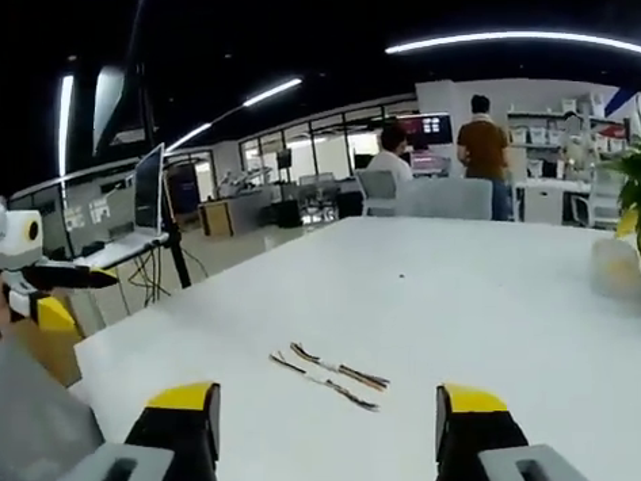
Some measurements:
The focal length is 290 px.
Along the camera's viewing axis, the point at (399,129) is 2.32 m out.
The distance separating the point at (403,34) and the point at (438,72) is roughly 1.88 m.
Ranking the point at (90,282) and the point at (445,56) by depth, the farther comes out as the point at (445,56).
